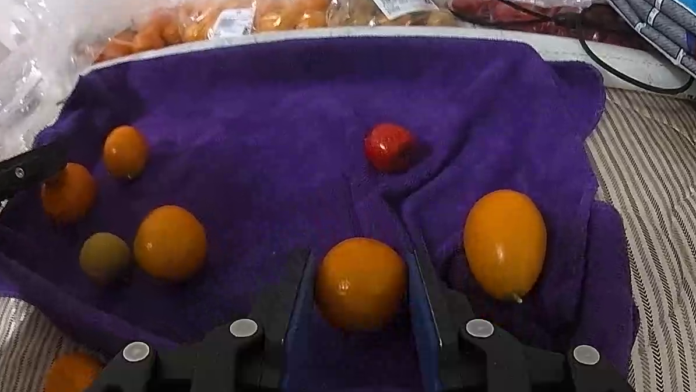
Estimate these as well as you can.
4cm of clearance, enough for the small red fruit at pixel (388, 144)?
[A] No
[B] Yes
B
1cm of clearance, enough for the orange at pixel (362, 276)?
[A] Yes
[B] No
B
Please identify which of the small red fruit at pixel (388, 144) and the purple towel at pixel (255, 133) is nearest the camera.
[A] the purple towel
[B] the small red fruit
B
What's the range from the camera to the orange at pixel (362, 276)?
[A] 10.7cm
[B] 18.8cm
A
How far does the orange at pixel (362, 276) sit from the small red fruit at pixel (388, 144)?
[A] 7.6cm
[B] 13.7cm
A
